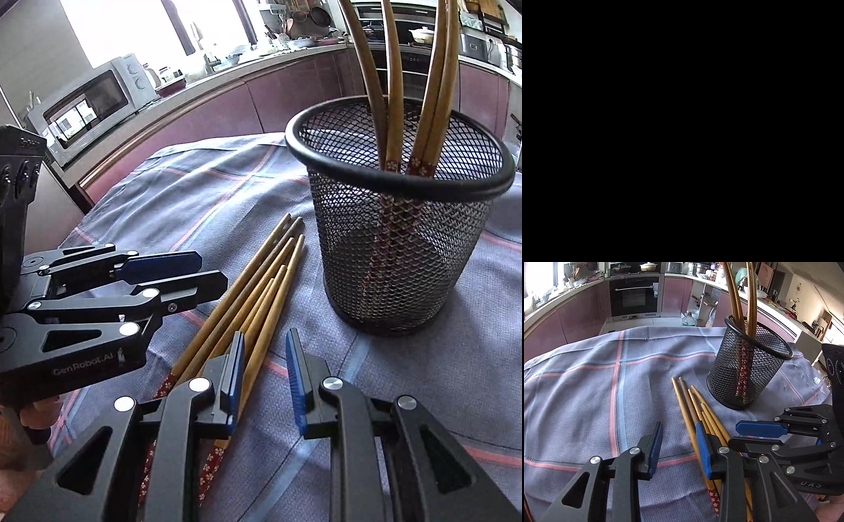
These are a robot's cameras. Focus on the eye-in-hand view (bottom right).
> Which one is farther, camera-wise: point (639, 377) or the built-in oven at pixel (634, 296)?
the built-in oven at pixel (634, 296)
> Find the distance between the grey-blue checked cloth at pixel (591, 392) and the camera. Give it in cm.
15.0 cm
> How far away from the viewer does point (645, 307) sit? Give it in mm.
1818 mm
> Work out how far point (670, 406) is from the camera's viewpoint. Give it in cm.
15.9 cm
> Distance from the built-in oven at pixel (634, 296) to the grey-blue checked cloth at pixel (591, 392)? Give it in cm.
217.2 cm
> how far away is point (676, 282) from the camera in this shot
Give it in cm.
158.0 cm
